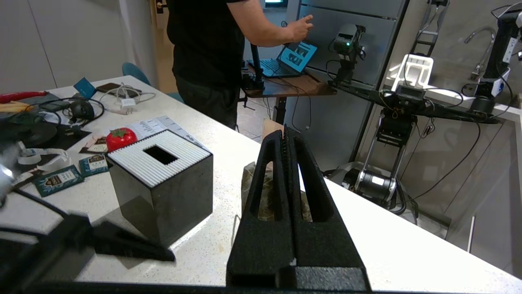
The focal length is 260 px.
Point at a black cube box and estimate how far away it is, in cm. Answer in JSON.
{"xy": [160, 168], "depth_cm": 44.9}
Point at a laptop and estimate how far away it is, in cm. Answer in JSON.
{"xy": [285, 66], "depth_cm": 165.0}
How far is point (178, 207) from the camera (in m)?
0.474
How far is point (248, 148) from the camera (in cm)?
80.6
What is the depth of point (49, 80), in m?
1.786
